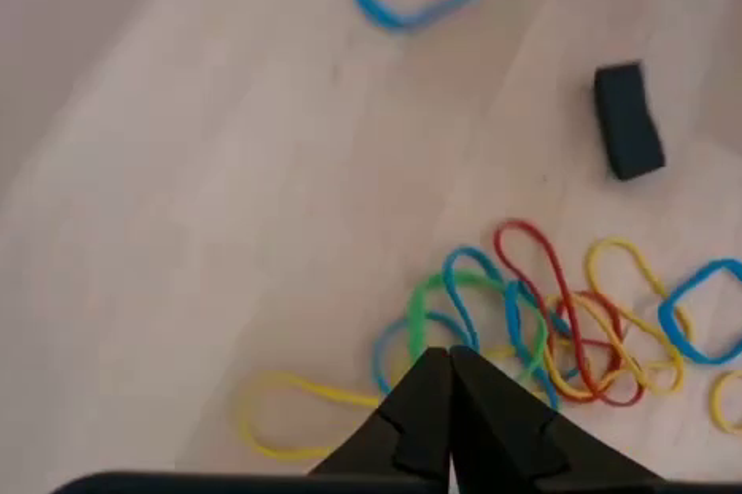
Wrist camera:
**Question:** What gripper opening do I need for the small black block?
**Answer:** 2.1 centimetres

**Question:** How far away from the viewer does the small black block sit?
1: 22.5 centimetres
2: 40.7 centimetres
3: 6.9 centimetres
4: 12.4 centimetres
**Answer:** 1

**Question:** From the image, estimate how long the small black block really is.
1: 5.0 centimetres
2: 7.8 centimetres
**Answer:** 1

